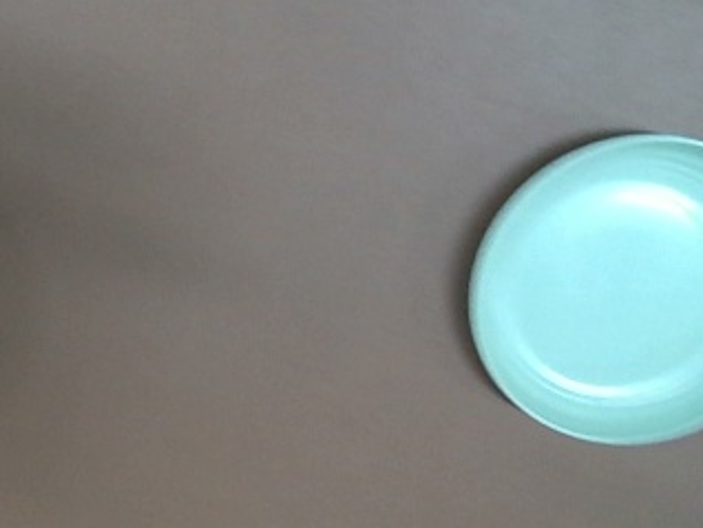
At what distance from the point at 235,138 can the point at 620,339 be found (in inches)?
10.99

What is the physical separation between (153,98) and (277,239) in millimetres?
120

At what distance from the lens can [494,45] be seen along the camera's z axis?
1.748ft

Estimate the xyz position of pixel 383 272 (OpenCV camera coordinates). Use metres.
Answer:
(0.019, 0.006, 0.565)

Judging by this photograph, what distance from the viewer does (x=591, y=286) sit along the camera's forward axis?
0.567m

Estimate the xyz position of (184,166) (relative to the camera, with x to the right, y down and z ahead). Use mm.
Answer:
(-107, -62, 538)

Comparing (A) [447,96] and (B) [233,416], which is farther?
(B) [233,416]

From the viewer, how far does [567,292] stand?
0.568 m

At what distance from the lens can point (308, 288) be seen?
1.850ft

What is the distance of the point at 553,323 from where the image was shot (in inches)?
22.55

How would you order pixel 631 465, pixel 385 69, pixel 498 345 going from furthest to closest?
pixel 631 465 → pixel 498 345 → pixel 385 69

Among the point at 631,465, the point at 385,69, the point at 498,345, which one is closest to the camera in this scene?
the point at 385,69

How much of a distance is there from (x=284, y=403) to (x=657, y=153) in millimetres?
282

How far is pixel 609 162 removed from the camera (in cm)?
54.4

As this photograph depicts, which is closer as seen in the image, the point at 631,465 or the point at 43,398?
the point at 43,398

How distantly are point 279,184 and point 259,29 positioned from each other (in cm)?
9.6

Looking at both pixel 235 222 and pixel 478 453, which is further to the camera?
pixel 478 453

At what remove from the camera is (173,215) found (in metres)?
0.545

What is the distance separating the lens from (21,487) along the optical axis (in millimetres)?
588

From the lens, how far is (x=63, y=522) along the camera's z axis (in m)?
0.598

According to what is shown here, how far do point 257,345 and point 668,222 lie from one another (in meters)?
0.269

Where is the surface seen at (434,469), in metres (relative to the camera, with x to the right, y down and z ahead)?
(0.056, 0.143, 0.603)

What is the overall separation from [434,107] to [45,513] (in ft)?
1.296
